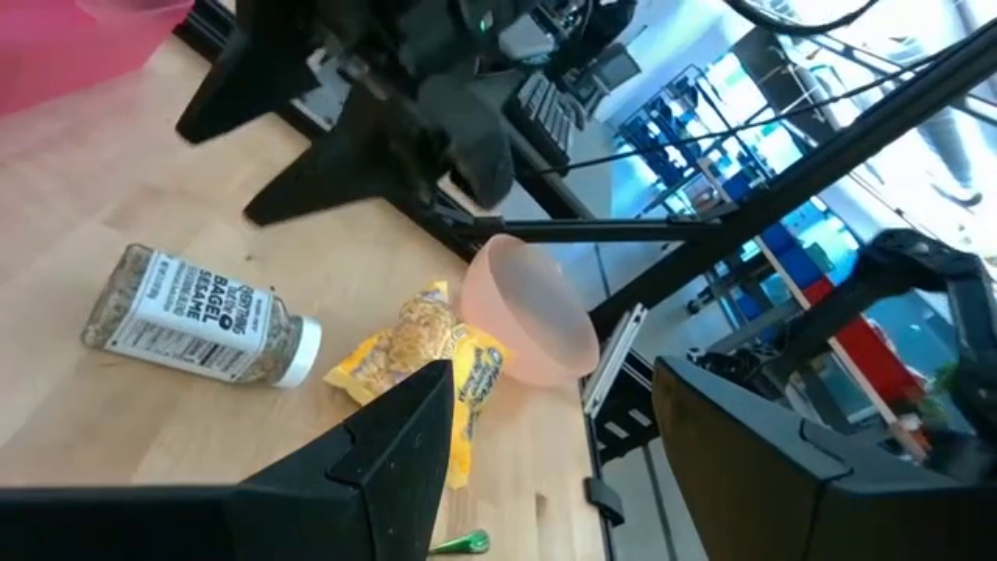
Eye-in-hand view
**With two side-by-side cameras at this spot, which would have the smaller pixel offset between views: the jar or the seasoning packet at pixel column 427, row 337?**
The seasoning packet.

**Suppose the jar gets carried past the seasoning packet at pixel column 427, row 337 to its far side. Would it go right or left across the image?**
Right.

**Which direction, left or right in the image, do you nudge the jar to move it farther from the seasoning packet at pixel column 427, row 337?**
Left.

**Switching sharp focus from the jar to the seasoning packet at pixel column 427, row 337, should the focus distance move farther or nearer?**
Farther.

